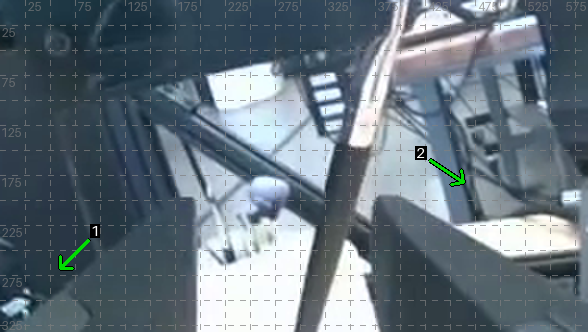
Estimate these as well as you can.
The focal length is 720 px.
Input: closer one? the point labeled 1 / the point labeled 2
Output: The point labeled 2.
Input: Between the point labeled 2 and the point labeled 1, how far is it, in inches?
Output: 72.6 inches.
